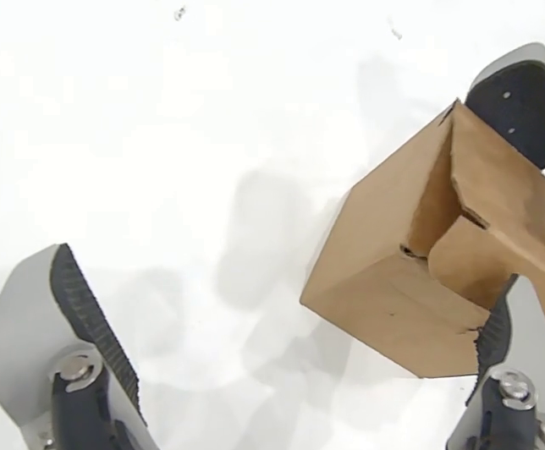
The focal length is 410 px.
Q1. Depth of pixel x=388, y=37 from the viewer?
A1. 29.8 centimetres

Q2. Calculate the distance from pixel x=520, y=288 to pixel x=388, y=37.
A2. 24.8 centimetres

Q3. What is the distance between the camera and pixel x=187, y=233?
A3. 18.8 centimetres

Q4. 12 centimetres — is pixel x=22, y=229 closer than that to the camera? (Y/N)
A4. N

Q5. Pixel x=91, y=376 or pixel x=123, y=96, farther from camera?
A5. pixel x=123, y=96

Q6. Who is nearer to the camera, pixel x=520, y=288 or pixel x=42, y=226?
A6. pixel x=520, y=288

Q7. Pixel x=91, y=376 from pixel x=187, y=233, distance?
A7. 11.5 centimetres

